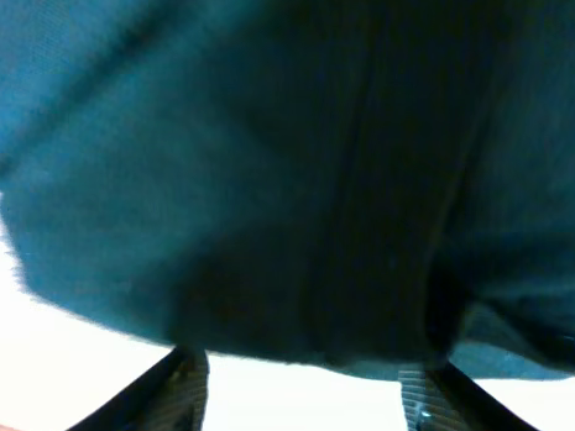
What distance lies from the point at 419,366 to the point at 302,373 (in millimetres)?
114

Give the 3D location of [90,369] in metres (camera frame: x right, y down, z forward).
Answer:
(-0.109, 0.086, 0.226)

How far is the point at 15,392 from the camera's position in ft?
0.84

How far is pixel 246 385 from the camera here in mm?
200

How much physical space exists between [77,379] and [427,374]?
224 millimetres

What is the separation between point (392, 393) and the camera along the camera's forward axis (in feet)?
0.58

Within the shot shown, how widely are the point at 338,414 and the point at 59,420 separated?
18.3 cm

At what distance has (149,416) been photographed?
0.06 meters

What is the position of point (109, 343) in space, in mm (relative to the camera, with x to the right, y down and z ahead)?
(-93, 67, 212)

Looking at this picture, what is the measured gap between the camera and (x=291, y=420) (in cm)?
20.2

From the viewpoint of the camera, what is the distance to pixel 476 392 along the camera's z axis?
0.07 metres

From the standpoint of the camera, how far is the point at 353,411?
0.620 feet

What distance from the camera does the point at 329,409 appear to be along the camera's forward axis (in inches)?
7.56

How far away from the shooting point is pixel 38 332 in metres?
0.22

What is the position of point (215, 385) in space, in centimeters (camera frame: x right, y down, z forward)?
(-3.6, 8.7, 20.5)
